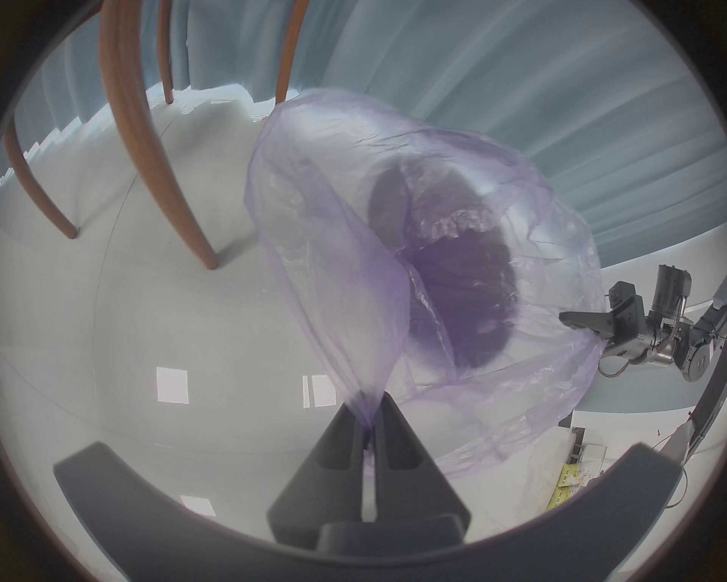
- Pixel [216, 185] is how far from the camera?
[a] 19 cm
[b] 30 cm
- [b]
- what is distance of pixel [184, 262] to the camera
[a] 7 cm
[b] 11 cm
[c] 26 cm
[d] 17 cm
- [c]
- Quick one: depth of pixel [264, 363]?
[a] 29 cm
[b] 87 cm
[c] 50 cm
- [a]
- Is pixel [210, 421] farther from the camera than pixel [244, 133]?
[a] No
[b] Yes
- [a]
